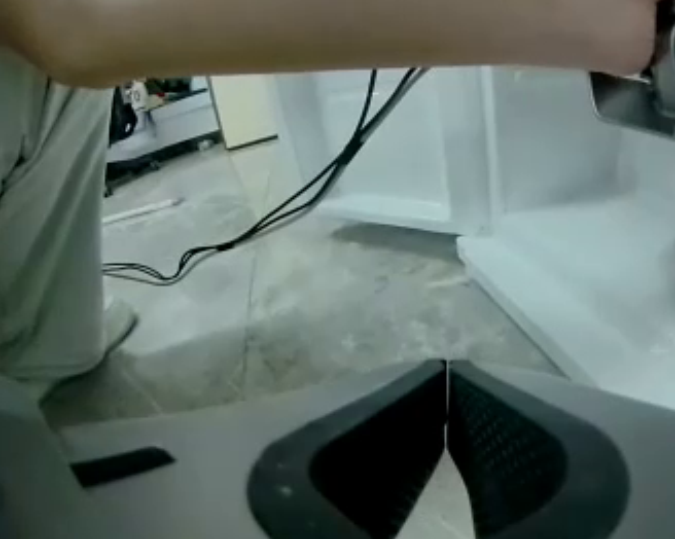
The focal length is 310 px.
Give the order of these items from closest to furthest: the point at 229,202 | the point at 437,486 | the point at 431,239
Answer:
the point at 437,486, the point at 431,239, the point at 229,202

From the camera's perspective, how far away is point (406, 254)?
16.77 inches

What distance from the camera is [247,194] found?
35.79 inches

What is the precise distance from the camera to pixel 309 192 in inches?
19.65

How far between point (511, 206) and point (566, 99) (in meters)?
0.129

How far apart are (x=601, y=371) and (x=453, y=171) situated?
238 millimetres

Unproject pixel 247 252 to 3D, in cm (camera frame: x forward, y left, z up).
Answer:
(59.0, 16.4, 2.9)

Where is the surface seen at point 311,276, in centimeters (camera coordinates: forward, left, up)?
(45.9, 3.7, -1.0)

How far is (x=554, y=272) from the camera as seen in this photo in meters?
0.229

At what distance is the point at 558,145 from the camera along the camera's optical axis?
242 millimetres

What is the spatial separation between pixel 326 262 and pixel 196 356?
8.44 inches

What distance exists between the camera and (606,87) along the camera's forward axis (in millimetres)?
110

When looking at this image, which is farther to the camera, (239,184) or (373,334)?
(239,184)

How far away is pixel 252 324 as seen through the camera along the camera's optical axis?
16.25 inches

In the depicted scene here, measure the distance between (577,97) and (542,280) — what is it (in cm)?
19.5

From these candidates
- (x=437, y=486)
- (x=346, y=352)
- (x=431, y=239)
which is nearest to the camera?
(x=437, y=486)

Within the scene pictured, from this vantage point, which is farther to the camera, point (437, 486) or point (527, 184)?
point (527, 184)

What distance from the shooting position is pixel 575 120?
227mm

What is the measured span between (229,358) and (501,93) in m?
0.405

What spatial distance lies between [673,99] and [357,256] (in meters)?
0.413

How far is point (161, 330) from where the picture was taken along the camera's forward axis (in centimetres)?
46.8

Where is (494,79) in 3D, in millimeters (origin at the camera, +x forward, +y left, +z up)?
(221, -135, 173)

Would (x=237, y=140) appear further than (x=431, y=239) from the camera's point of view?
Yes
